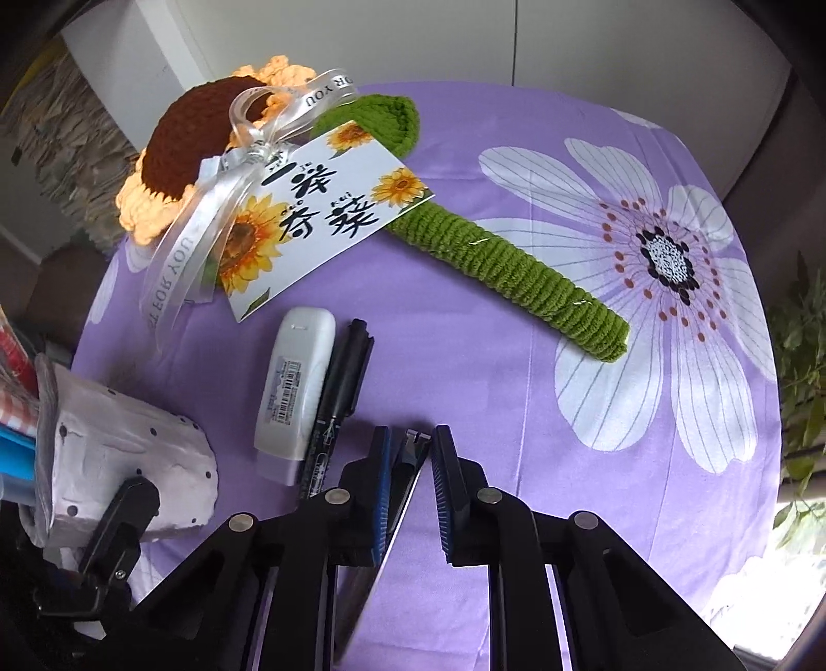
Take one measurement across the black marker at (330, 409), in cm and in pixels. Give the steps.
True size ≈ 1.4 cm
Opposite edges: (319, 406), (351, 415)
Apparent size = sqrt((351 - 319)^2 + (415 - 406)^2) = 33 px
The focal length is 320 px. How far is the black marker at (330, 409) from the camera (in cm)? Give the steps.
Depth = focal length * true size / apparent size = 320 * 1.4 / 33 = 13.6 cm
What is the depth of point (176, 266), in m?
0.12
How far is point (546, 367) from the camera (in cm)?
13.2
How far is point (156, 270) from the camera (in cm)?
12.0
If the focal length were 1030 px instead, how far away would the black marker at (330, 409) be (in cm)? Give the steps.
Depth = focal length * true size / apparent size = 1030 * 1.4 / 33 = 43.7 cm
